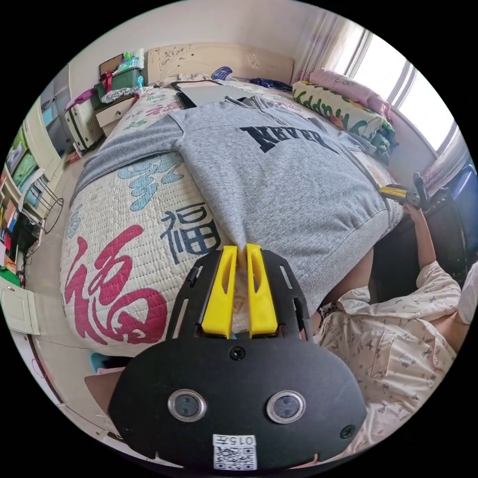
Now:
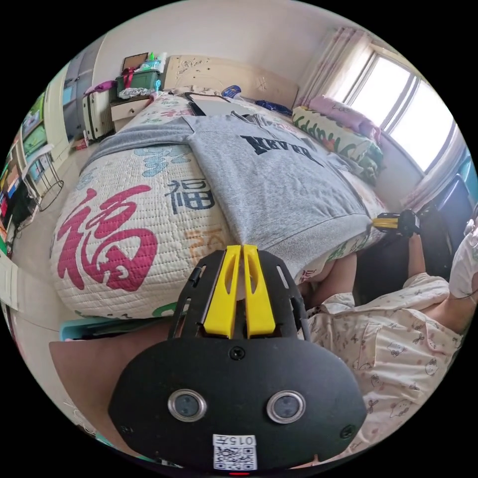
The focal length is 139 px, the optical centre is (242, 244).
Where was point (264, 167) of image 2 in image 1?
[275, 172]
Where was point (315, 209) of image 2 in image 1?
[337, 222]
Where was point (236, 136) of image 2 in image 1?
[235, 129]
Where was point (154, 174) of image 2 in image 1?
[144, 204]
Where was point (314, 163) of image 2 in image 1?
[329, 151]
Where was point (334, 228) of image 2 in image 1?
[357, 242]
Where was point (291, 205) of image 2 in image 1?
[310, 225]
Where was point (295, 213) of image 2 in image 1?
[315, 235]
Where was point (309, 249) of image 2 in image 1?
[331, 278]
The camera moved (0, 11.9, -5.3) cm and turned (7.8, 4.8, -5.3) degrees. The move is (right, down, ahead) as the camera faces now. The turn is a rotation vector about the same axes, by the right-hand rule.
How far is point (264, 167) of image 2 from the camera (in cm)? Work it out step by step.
Match in image 1: (275, 172)
Lens distortion: too large to triangulate
Estimated depth ≈ 42.8 cm
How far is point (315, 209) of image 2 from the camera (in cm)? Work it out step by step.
Match in image 1: (337, 222)
Lens distortion: too large to triangulate
Estimated depth ≈ 39.0 cm
